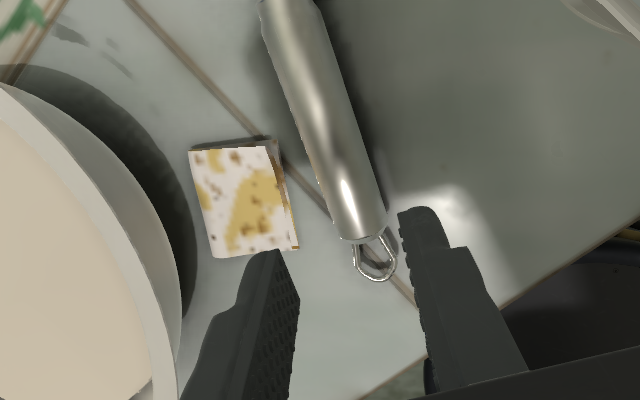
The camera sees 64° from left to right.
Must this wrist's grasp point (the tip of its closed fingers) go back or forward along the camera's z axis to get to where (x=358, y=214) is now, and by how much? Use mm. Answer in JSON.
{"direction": "forward", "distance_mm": 55}

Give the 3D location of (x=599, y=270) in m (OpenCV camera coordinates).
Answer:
(0.458, 0.115, 0.842)

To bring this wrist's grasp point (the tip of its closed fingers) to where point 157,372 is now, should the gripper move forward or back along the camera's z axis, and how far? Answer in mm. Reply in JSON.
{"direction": "forward", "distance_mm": 21}

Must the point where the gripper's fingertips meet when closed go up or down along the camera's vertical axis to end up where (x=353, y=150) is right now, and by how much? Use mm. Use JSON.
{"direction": "up", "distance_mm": 37}

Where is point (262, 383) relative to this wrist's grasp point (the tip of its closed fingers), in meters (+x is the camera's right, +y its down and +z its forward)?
(-0.020, 0.021, -0.046)

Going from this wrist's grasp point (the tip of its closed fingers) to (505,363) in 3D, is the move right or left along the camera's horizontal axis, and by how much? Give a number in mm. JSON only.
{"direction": "right", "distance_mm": 21}

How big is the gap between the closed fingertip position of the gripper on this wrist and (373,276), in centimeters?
8.1

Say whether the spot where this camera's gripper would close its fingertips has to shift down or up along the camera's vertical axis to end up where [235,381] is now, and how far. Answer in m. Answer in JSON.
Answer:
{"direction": "down", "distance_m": 0.018}

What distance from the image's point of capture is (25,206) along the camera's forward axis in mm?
239

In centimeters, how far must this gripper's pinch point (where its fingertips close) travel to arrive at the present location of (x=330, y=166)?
5.8

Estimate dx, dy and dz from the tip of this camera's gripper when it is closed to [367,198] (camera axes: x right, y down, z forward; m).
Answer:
(0.011, -0.018, 0.055)

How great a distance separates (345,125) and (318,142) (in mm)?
12

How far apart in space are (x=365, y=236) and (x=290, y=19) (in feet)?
0.295

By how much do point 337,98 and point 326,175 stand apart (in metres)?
0.031

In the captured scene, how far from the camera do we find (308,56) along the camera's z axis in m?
0.189

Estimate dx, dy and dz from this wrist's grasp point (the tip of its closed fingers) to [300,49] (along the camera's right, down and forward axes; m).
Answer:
(-0.015, -0.073, 0.033)

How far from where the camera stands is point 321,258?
9.73 inches

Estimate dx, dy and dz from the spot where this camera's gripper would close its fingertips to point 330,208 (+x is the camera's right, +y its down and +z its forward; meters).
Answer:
(-0.004, -0.014, 0.061)

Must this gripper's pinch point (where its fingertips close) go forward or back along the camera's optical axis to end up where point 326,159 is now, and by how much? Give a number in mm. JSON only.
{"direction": "forward", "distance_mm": 48}

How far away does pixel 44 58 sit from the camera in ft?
0.820
